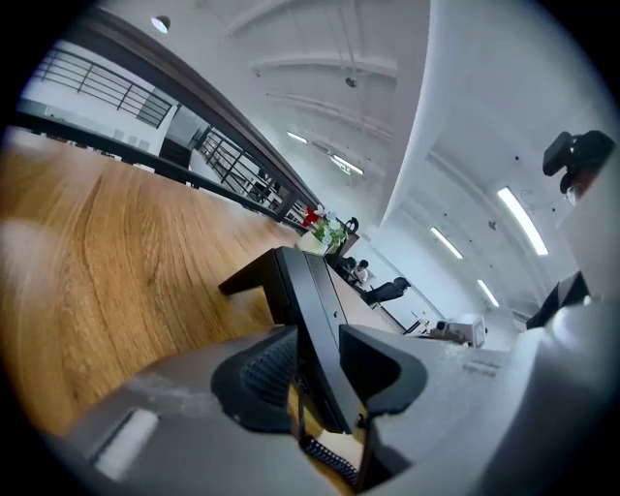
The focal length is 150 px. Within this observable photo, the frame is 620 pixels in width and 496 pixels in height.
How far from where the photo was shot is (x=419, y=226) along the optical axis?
13.978ft

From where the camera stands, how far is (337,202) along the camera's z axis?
4995 mm

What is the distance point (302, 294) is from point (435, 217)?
201.36 inches

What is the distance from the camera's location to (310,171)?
5211 millimetres

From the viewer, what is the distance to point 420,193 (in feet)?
10.909

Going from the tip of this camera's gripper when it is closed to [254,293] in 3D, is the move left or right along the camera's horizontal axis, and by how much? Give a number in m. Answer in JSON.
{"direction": "left", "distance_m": 0.095}

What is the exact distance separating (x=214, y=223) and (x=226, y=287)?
7.16 inches

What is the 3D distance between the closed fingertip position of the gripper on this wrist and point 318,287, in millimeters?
55

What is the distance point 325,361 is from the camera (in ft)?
0.375

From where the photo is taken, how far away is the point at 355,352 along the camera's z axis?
0.254 ft

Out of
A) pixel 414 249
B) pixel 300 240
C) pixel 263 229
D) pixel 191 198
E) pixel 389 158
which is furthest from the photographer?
pixel 414 249

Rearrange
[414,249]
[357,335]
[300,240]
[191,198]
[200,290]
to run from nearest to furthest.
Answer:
[357,335], [200,290], [191,198], [300,240], [414,249]

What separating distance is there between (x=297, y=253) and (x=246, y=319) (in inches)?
4.06

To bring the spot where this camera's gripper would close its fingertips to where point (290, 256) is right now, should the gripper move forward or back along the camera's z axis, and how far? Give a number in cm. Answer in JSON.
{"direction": "forward", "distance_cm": 2.9}

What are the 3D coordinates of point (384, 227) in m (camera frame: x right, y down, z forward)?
(2.409, -0.828, 4.640)

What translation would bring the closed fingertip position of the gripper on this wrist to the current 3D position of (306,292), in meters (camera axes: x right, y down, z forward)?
(-0.014, -0.014, 0.029)

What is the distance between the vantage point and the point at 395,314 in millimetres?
4244

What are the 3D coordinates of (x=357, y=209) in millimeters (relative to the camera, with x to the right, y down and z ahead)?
(1547, -1444, 4815)

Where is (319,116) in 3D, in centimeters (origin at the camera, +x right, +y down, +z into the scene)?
(17.9, -395.4, 338.0)

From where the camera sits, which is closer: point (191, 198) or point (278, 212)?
point (191, 198)

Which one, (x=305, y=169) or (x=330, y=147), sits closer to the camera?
(x=330, y=147)

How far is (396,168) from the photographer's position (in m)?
1.666

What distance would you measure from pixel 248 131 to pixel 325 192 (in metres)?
5.129

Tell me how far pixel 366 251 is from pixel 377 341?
509.4 cm

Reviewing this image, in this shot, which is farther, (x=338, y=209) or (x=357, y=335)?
(x=338, y=209)

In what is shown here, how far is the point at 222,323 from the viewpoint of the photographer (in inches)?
5.19

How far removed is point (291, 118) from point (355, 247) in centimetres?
530.7
